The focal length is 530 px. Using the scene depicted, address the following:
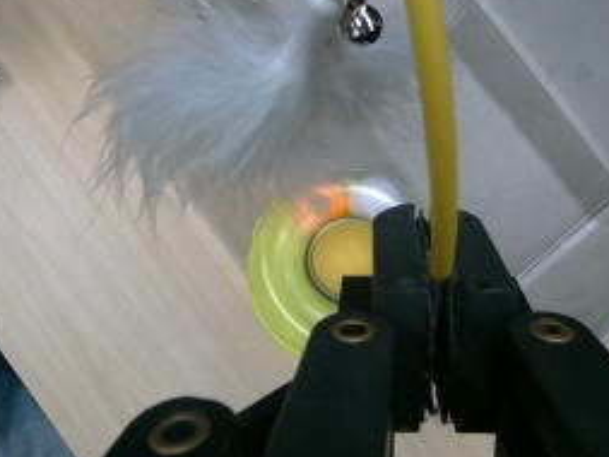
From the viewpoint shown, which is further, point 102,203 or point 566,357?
point 102,203

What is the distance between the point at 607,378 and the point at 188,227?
0.457m

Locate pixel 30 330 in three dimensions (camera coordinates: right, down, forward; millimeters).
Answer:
(-231, 87, 484)

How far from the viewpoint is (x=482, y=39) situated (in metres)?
0.510

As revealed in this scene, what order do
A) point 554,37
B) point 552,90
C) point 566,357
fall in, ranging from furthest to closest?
point 552,90
point 554,37
point 566,357

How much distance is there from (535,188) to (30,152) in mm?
472

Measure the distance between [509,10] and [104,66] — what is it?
0.395m

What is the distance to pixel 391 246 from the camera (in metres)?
0.099

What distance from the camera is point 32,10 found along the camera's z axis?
1.714 feet

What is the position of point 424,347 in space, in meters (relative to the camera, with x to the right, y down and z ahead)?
(0.020, 0.019, 0.083)

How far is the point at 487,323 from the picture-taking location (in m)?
0.077

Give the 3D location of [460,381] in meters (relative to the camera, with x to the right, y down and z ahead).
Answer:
(0.024, 0.024, 0.079)

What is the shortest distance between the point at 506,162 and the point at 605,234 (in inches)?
4.51

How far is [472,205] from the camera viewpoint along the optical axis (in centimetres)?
49.0

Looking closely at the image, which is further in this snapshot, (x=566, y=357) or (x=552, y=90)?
(x=552, y=90)

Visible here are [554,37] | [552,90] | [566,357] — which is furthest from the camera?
[552,90]

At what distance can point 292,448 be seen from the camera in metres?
0.055

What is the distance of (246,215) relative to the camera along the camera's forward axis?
0.494m

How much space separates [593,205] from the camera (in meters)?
0.488

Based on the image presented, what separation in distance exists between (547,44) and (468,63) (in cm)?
7.8

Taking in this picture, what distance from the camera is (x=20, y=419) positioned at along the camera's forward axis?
507 millimetres

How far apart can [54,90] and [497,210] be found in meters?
0.430
